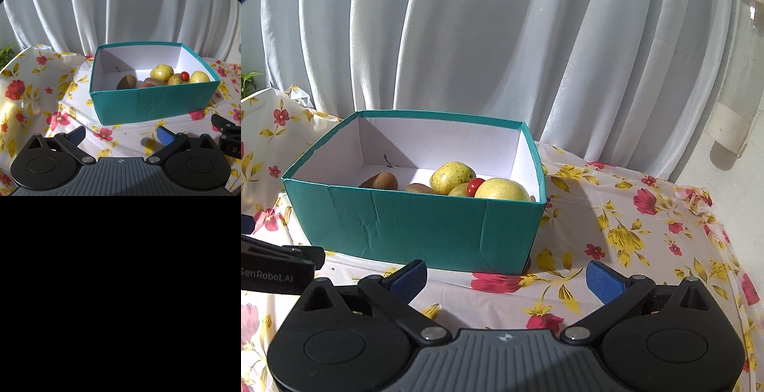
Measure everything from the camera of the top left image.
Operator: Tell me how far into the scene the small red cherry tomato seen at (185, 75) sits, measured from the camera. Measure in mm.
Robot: 246 mm
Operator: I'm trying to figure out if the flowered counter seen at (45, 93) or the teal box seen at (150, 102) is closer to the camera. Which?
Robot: the teal box
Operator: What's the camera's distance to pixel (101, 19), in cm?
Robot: 35.9 cm
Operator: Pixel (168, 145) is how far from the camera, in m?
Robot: 0.076 m
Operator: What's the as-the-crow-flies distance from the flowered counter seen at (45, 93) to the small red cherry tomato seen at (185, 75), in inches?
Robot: 16.3 in
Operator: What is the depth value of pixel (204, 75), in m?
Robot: 0.201 m
